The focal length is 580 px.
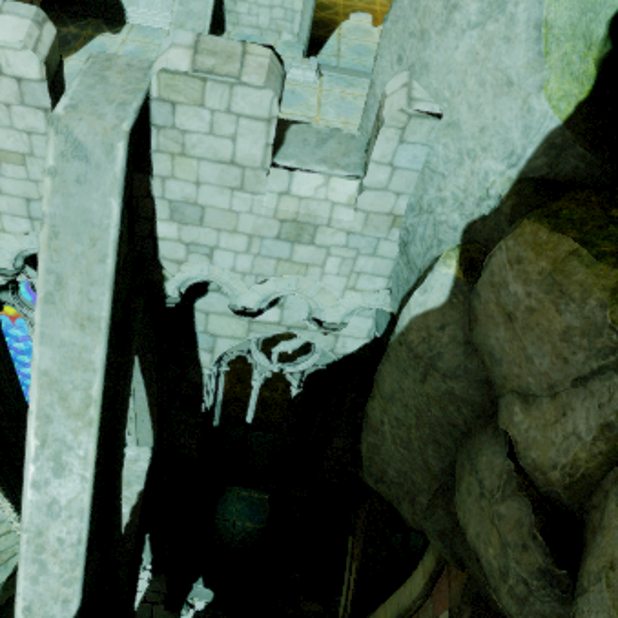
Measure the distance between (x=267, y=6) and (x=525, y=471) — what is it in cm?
991

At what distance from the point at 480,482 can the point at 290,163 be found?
4.09 meters

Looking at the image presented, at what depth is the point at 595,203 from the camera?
5326 mm

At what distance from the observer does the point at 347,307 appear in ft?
27.3

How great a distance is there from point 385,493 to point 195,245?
5154mm

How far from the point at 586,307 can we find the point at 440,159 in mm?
2281

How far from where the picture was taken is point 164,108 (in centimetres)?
623

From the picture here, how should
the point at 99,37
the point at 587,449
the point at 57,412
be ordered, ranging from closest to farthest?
the point at 587,449 < the point at 57,412 < the point at 99,37

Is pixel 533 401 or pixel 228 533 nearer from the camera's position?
pixel 533 401

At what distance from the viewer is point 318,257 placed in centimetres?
768

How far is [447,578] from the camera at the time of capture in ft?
28.0

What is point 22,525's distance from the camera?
694 cm

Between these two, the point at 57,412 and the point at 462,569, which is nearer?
the point at 57,412

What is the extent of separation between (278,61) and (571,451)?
4729 mm

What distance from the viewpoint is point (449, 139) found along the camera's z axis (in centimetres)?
627

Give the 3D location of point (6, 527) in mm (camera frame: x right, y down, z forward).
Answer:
(-9990, 7201, 17784)

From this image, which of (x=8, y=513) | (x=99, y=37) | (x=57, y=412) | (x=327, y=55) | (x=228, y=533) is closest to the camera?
(x=57, y=412)

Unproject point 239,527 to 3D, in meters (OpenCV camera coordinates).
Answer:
(-2.46, 7.52, 19.44)

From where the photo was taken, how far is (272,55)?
623 cm

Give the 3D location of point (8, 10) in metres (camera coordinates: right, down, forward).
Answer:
(-3.15, -3.09, 5.90)

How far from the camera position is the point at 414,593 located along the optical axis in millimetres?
9468

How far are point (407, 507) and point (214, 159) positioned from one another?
19.7ft

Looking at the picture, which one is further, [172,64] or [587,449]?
[172,64]
